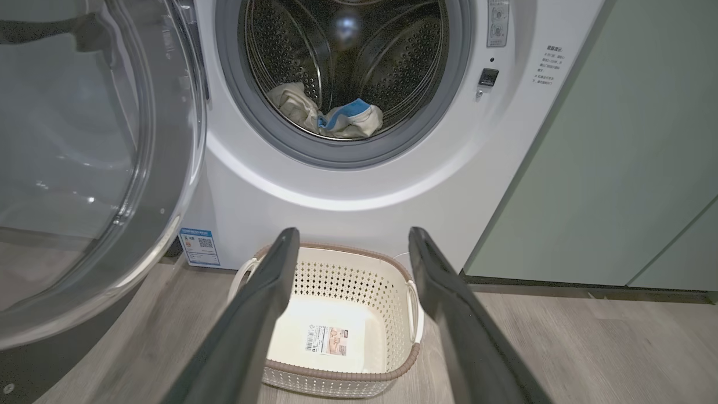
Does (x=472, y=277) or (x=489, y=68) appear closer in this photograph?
(x=489, y=68)

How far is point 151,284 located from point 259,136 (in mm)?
455

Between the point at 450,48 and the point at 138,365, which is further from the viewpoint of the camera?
the point at 138,365

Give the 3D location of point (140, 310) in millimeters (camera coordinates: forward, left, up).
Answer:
(572, 449, -223)

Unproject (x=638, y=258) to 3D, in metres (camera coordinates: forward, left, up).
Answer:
(0.605, -0.606, -0.122)

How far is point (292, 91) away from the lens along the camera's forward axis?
0.472 m

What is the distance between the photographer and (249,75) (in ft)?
1.295

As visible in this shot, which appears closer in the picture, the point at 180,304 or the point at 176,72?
the point at 176,72

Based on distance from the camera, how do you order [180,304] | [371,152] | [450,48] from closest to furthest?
1. [450,48]
2. [371,152]
3. [180,304]

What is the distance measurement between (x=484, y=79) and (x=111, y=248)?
473 mm

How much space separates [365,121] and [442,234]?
25.5 centimetres

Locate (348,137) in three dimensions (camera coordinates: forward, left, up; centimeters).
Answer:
(51.4, 1.9, 11.7)

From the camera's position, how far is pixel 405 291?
0.512 metres

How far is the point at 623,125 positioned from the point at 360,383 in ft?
1.717

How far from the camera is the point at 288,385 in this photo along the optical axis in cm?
43.8

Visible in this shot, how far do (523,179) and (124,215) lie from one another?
545 millimetres

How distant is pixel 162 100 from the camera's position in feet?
0.854

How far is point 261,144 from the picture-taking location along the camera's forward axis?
1.466 ft

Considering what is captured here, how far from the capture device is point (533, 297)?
0.717 metres

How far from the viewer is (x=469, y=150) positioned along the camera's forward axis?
17.27 inches

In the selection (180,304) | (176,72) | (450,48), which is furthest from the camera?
(180,304)

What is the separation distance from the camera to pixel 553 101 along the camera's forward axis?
38.5cm

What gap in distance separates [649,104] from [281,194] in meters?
0.567
